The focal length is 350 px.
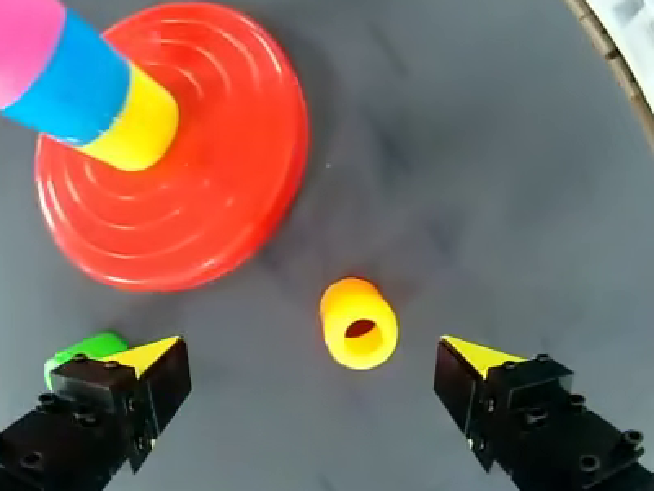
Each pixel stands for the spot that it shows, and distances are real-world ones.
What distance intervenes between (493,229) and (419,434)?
0.410 feet

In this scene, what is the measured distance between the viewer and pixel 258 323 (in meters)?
0.175

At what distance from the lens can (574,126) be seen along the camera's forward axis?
171 millimetres

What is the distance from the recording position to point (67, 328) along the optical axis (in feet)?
0.580

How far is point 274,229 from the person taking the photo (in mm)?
170

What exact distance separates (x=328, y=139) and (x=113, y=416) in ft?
0.511

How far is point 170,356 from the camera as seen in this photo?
0.300 feet

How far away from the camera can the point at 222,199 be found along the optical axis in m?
0.152

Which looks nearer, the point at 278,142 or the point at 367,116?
the point at 278,142

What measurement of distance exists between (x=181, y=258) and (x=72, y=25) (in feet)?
0.372

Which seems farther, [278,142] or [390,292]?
[390,292]

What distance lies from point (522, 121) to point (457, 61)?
5.3 centimetres

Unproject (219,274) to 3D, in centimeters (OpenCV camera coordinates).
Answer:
(-5.4, 1.5, 16.8)

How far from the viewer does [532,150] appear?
6.77 inches

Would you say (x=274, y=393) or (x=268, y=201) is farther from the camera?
(x=274, y=393)

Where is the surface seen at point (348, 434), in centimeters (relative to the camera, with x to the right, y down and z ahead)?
(1.2, 10.8, 17.6)

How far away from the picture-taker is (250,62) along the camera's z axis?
15.3 centimetres
